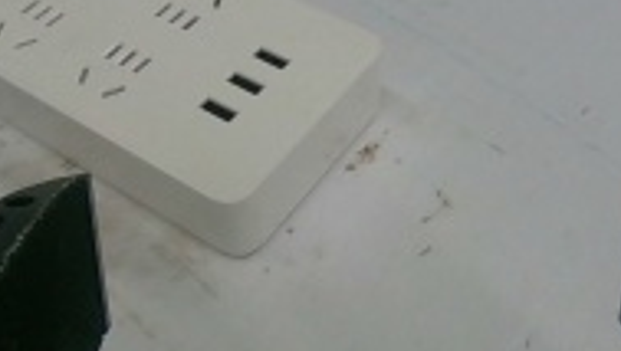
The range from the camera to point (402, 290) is twenty-two centimetres.
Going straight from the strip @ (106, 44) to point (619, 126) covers eighteen centimetres.
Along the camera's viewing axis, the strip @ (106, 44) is twenty-five centimetres out.
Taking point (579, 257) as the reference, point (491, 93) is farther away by five centimetres.
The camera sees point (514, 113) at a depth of twenty-seven centimetres.
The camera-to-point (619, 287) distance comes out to twenty-two centimetres.
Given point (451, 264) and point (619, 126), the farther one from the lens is point (619, 126).
